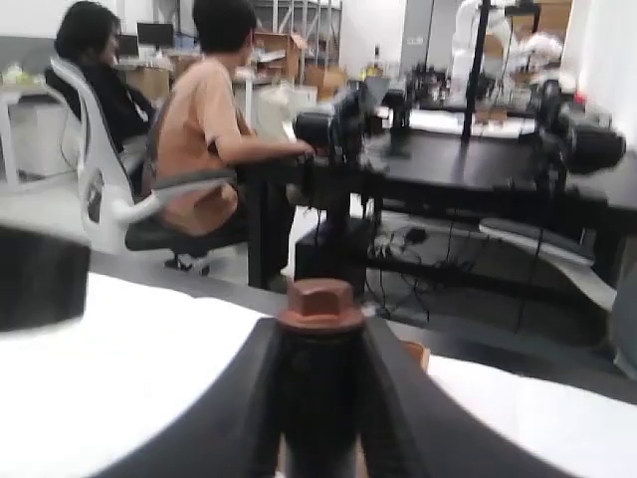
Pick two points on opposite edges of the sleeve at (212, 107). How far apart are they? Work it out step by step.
True span ≈ 12.0 cm
Endpoints: (196, 111), (234, 104)
Span in pixels = √((234 − 196)² + (111 − 104)²) = 39 px
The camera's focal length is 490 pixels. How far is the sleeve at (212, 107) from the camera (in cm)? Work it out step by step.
Distance = focal length × true span / span in pixels = 490 × 12.0 / 39 = 150.8 cm
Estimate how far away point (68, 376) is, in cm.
48.7
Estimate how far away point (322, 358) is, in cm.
10.6
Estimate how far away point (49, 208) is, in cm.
302.3
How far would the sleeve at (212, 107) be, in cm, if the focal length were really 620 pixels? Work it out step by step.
Distance = focal length × true span / span in pixels = 620 × 12.0 / 39 = 190.8 cm
